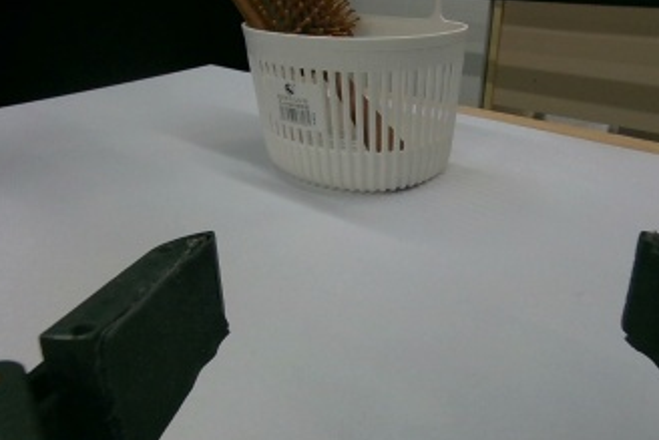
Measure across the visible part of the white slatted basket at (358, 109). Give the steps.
Actual size ≈ 14.1 cm
Edges: (261, 120), (461, 75)
Size in the image = √((461 − 261)² + (120 − 75)²) = 205 px
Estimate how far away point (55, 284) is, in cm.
21.7
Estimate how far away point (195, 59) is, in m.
0.918
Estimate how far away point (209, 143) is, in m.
0.384
